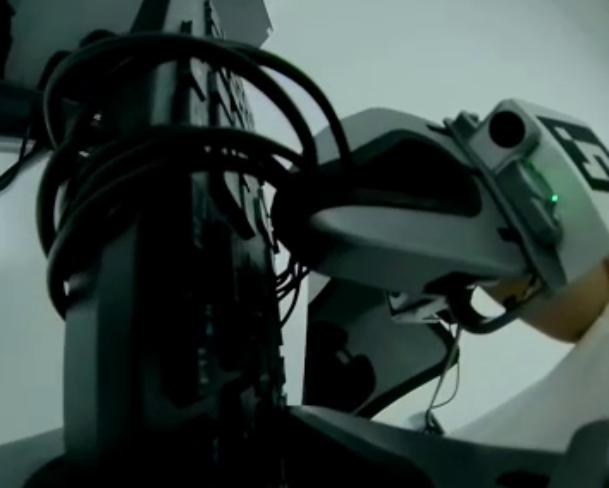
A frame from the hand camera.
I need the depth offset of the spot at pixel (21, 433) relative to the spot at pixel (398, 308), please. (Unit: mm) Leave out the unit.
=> -114
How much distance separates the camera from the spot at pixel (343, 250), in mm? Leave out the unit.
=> 79
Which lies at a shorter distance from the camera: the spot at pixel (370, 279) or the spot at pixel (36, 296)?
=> spot at pixel (370, 279)
